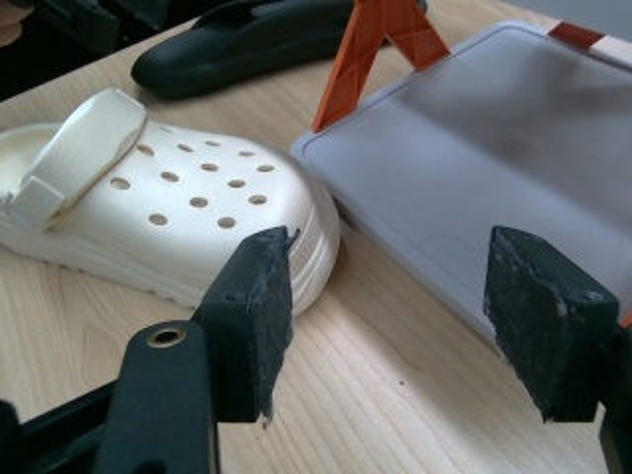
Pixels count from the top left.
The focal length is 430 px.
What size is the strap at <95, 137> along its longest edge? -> 90 mm
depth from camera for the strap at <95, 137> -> 207 mm
